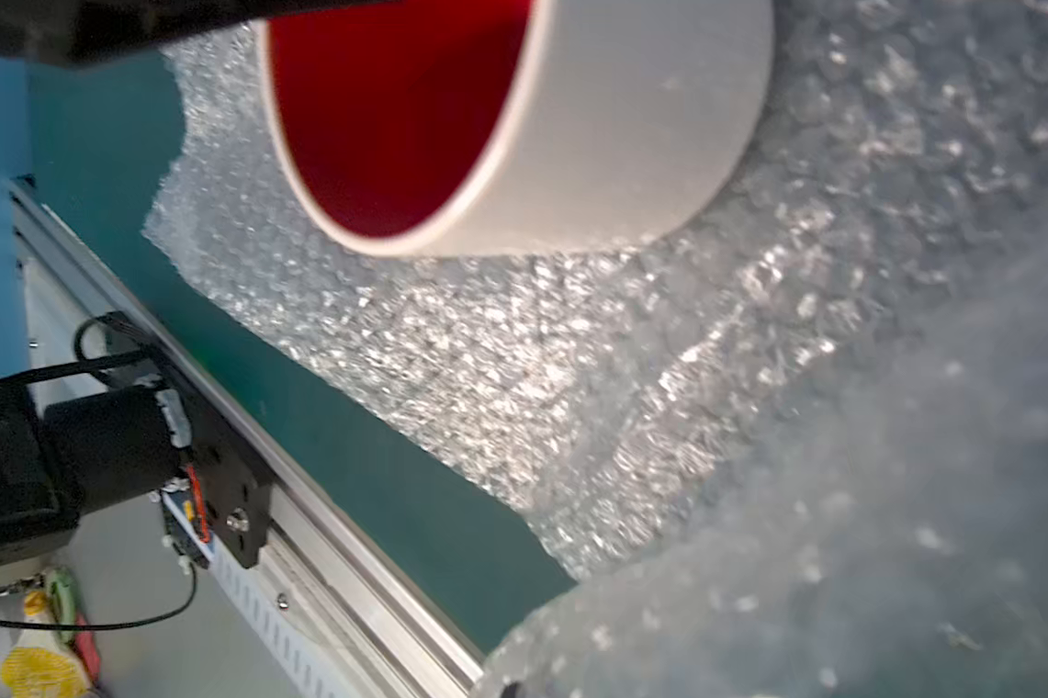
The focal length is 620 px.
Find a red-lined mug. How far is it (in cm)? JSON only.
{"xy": [526, 111], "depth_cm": 9.7}
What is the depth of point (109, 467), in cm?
34.4
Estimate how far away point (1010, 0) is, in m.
0.112
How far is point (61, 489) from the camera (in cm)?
32.4
